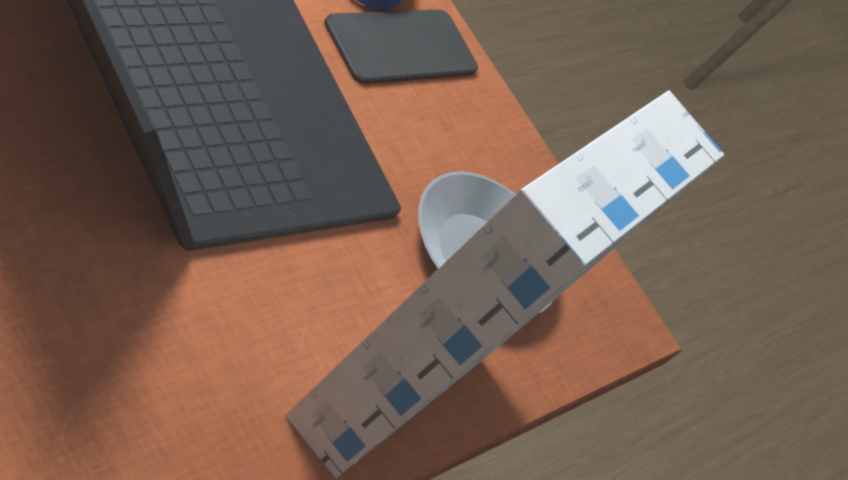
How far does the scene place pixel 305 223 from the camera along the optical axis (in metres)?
1.129

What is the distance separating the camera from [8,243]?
0.987 m

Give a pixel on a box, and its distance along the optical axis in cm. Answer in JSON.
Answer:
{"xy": [504, 278], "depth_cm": 87.5}

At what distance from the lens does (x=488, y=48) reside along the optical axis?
2826 mm

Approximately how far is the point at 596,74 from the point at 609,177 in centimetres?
211.7

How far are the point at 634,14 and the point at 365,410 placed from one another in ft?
7.630

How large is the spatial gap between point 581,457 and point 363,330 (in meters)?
1.315

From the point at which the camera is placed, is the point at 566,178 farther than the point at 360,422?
No

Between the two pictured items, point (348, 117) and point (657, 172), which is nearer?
point (657, 172)

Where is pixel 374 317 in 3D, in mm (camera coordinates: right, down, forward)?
(-38, 59, 1132)

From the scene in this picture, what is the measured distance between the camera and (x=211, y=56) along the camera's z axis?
1.169 m

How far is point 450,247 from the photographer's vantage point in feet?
3.985

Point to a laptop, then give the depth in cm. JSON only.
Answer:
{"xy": [235, 118], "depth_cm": 114.7}

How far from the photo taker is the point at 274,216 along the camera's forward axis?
3.658 ft

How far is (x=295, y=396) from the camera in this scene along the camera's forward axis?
104.9 centimetres

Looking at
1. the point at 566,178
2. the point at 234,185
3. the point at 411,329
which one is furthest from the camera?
the point at 234,185

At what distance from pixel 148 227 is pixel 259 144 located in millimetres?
129

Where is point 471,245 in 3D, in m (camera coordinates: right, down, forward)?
(0.028, 0.003, 0.880)

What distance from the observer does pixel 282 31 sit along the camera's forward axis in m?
1.233
